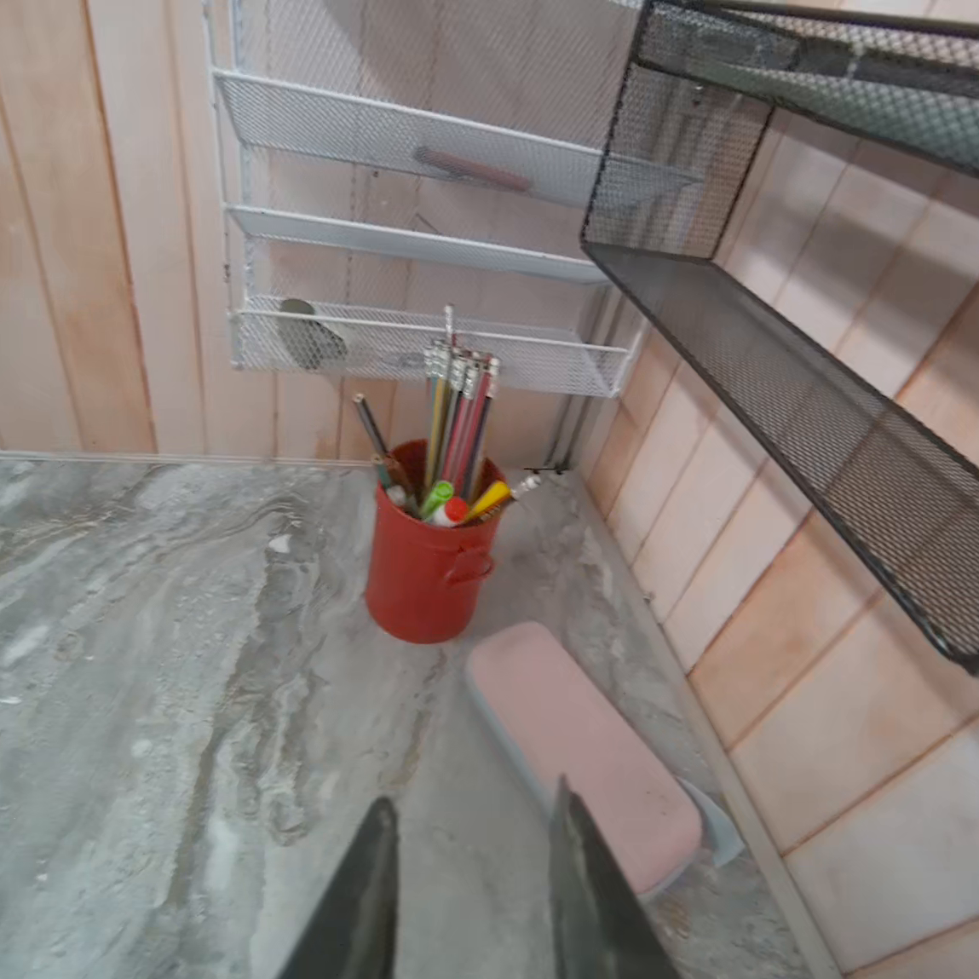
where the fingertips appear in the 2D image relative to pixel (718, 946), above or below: Above
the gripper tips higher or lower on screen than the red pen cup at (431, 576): Lower
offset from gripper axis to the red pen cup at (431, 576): Left: 3.8 cm, down: 13.1 cm
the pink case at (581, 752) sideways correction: Right: 6.1 cm
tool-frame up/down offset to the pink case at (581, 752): Down: 20.3 cm
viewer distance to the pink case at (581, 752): 35.9 cm
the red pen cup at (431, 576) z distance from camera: 39.7 cm
